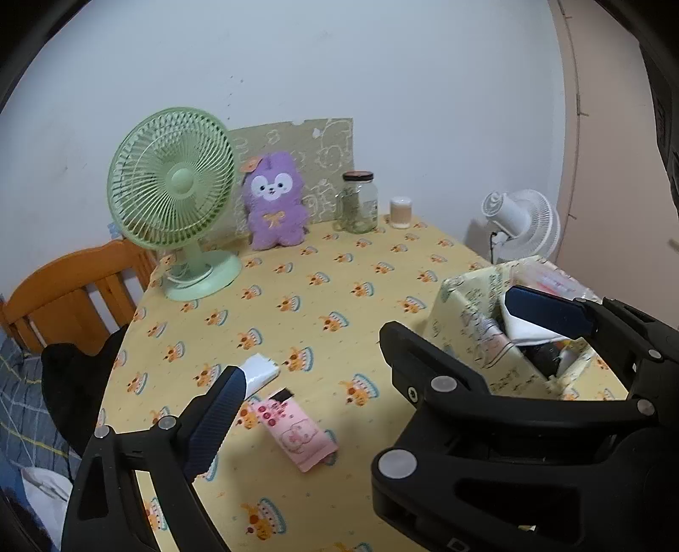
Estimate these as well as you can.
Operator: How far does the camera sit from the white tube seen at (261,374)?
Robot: I'd estimate 26.4 cm.
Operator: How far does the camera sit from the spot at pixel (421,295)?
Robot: I'd estimate 39.3 cm.
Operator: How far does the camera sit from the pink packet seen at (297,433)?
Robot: I'd estimate 21.5 cm.
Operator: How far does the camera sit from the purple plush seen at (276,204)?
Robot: I'd estimate 51.8 cm.
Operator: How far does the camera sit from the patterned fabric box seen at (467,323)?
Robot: I'd estimate 21.2 cm.
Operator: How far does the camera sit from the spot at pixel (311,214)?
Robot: I'd estimate 66.3 cm.
